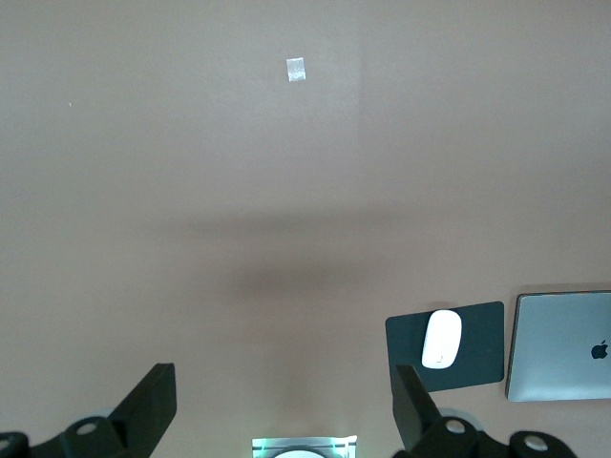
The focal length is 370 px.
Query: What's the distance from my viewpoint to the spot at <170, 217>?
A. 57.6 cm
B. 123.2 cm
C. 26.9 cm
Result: A
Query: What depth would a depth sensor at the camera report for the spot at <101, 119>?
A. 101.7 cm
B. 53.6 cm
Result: B
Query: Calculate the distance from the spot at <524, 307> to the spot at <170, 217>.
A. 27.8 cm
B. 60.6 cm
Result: B
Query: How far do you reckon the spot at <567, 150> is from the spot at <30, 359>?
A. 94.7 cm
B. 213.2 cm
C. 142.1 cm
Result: A
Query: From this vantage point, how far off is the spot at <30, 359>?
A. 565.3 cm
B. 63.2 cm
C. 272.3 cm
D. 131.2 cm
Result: B
